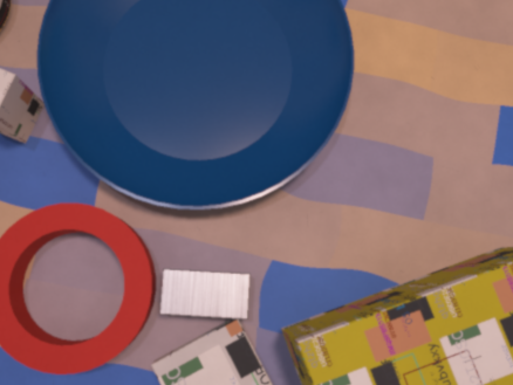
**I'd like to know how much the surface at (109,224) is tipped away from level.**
0 deg

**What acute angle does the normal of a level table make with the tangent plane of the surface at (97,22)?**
63 deg

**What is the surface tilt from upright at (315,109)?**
59 deg

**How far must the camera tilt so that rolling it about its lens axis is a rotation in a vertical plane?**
79 deg

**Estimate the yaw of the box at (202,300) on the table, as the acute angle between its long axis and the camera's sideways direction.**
3 deg

